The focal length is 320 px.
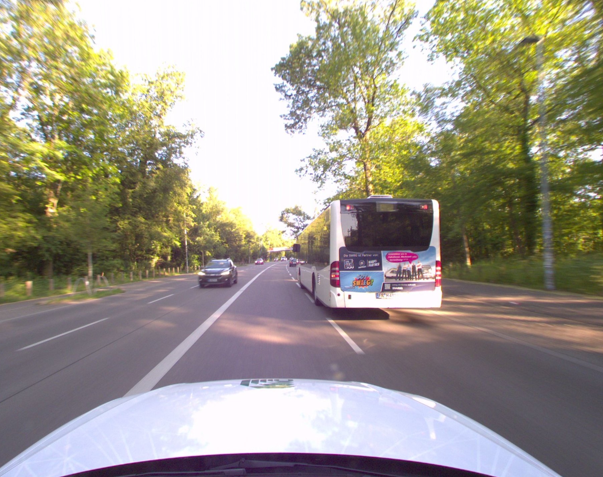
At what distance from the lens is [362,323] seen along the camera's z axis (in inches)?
310

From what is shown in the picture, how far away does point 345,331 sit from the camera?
6.95 metres

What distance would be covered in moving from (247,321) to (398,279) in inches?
145

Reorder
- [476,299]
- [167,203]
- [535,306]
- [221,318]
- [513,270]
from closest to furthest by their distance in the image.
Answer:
[221,318], [535,306], [476,299], [513,270], [167,203]

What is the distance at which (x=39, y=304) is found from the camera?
12726 millimetres

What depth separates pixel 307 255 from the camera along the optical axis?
506 inches

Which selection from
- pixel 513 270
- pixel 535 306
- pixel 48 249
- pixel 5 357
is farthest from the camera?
pixel 48 249

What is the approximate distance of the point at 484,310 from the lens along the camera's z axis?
9.54 metres

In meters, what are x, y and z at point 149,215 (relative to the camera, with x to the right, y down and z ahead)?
(-14.70, -2.25, 29.80)

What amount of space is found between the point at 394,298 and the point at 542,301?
6265 mm

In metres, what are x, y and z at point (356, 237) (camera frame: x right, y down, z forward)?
(1.10, -0.02, 6.87)

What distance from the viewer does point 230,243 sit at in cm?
6659

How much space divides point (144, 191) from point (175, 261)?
18.9 meters

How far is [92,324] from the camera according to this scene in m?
7.74

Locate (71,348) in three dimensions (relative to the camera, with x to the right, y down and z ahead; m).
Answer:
(-4.22, 1.99, 5.38)

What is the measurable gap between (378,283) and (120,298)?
12.2 m

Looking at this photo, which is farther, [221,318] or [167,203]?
[167,203]

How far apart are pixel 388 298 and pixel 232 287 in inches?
493

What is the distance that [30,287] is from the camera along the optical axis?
47.1 feet

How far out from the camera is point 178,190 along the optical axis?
106ft

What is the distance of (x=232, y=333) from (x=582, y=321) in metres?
7.64

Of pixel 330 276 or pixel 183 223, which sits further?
pixel 183 223
